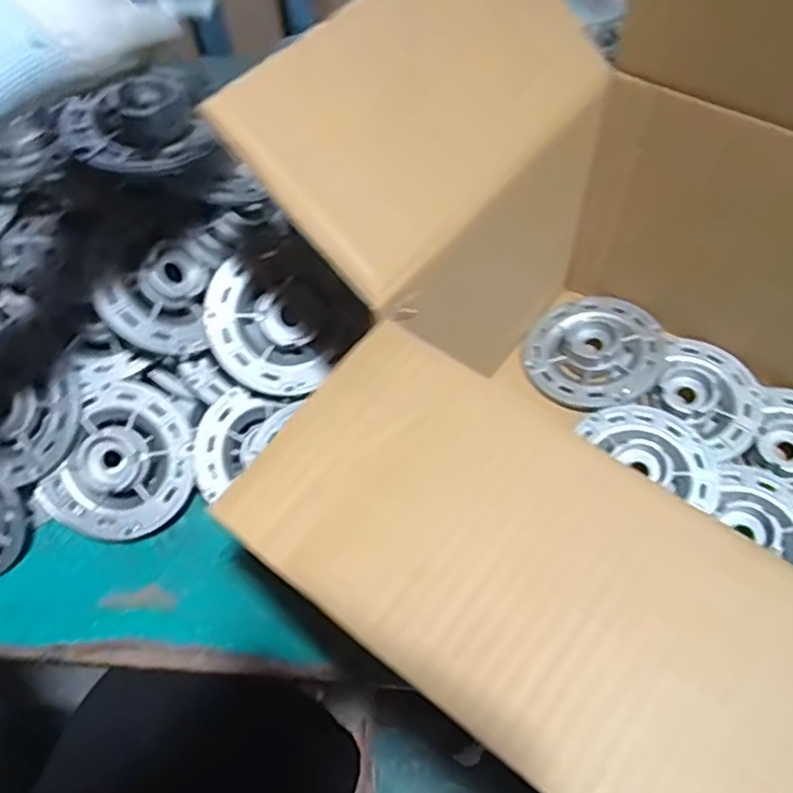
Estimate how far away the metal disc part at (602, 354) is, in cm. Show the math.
Edges: (522, 353), (665, 353)
Actual span ≈ 11.6 cm
Span in the image = 665 - 522 = 143 px
Focal length ≈ 670 px
Depth = focal length * actual span / span in the image = 670 * 11.6 / 143 = 54.3 cm
